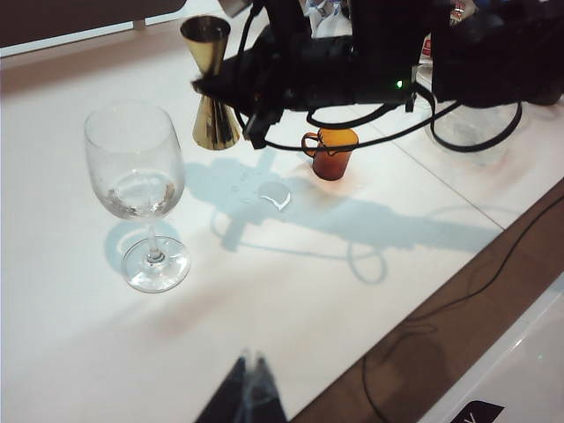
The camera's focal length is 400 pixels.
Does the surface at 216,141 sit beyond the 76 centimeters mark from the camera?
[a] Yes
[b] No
b
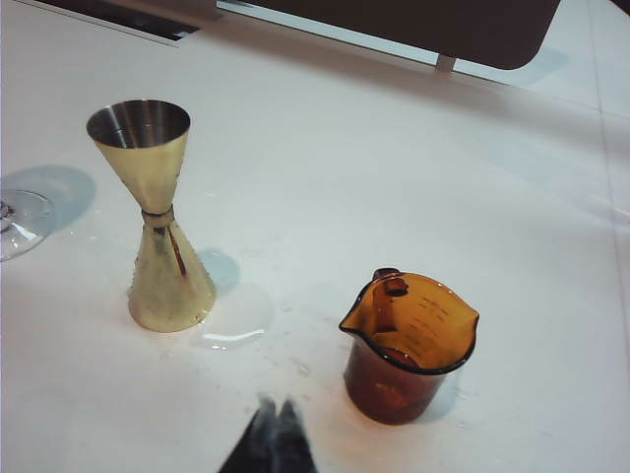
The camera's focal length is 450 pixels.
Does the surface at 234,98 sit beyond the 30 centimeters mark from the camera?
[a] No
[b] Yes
b
